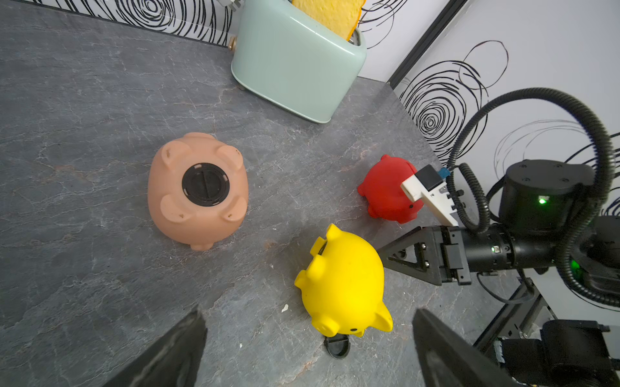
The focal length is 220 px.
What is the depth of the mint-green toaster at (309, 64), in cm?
38.7
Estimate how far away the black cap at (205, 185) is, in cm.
22.0
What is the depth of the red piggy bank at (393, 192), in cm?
39.1
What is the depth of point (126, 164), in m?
0.283
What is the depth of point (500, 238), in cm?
26.6
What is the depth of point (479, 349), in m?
0.401
